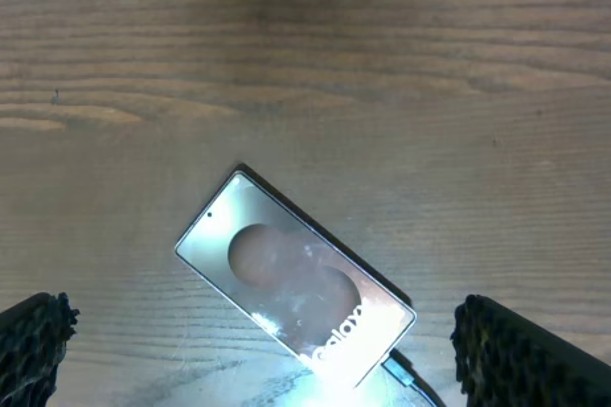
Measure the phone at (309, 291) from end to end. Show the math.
Real size ≈ 16.2 cm
Edge pixels: (207, 206), (385, 355)
Size in the image = sqrt((385 - 207)^2 + (355 - 206)^2) = 232 px
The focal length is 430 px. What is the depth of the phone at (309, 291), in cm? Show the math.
Depth = focal length * real size / size in the image = 430 * 16.2 / 232 = 30.0 cm
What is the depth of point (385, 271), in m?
0.31
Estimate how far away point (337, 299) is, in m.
0.30
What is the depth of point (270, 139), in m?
0.31
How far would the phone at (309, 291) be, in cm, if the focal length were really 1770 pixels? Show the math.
Depth = focal length * real size / size in the image = 1770 * 16.2 / 232 = 123.6 cm
